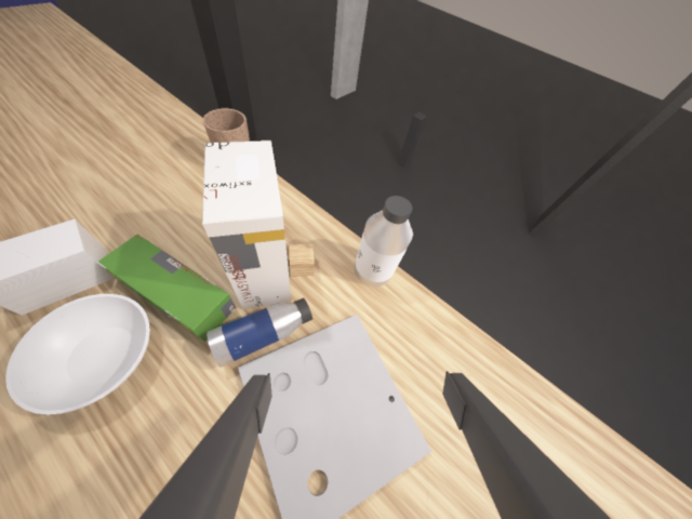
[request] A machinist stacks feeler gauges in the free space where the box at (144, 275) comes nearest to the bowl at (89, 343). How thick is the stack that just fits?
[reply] 9 mm.
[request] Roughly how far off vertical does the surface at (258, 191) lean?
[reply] 90 degrees.
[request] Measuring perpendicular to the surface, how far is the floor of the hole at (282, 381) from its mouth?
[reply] 4 mm.
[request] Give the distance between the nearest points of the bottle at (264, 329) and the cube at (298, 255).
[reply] 45 mm.
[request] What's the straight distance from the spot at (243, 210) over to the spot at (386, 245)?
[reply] 160 mm.
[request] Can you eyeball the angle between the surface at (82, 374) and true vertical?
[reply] 90 degrees.
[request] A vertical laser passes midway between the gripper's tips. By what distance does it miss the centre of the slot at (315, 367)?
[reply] 49 mm.
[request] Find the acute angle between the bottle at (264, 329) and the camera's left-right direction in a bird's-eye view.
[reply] 28 degrees.
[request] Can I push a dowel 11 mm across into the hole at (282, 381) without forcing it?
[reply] Yes.
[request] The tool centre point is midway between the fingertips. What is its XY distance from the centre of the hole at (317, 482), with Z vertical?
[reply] 58 mm.
